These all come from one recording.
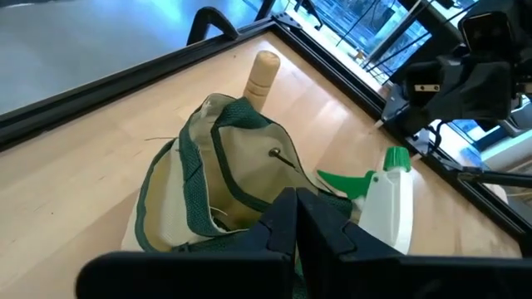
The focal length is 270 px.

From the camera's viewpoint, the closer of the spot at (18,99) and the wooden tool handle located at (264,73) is the wooden tool handle located at (264,73).
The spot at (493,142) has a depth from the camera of 291.9 centimeters.
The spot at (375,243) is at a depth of 6.3 centimeters.
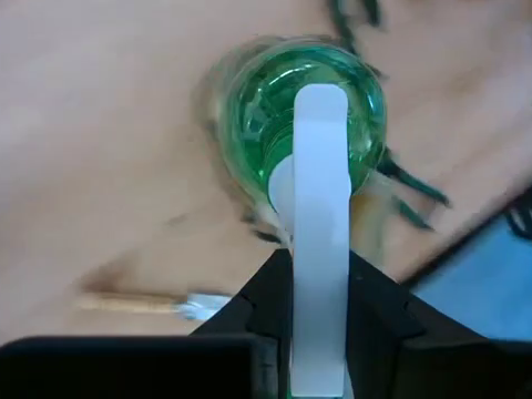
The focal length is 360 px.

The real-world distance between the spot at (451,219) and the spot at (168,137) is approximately 38.3 centimeters.
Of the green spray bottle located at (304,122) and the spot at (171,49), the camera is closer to the green spray bottle located at (304,122).
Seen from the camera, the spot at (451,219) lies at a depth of 48.2 centimeters.
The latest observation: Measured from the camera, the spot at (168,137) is 36.6 centimeters away.
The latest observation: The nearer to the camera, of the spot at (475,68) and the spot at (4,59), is the spot at (4,59).
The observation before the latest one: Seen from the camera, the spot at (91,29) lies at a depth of 148.4 centimeters.
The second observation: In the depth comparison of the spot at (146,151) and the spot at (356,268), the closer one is the spot at (356,268).
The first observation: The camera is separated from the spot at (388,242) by 16.6 centimeters.
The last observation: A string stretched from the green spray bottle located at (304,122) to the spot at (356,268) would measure 3.9 centimeters.
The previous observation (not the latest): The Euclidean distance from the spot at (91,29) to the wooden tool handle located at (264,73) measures 174.5 centimeters.
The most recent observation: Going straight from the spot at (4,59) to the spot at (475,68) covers 51.6 centimeters.
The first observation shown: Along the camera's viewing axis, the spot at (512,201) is 66.2 centimeters out.
